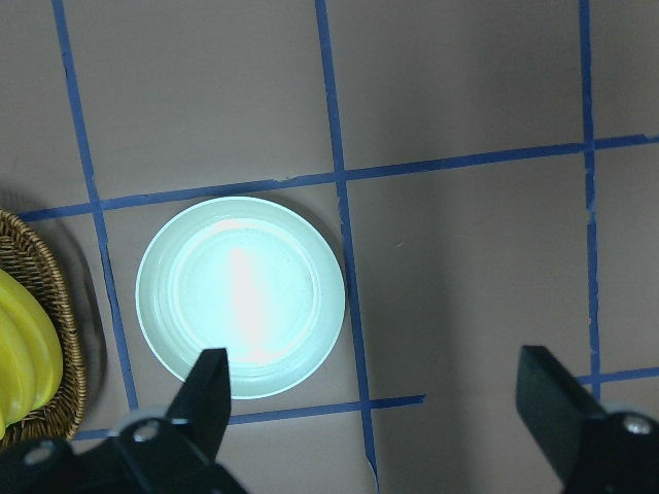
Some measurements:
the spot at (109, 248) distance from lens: 472 millimetres
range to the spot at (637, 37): 444 millimetres
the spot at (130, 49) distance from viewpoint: 443 millimetres
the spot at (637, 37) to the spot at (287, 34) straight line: 324 millimetres
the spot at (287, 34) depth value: 441 millimetres
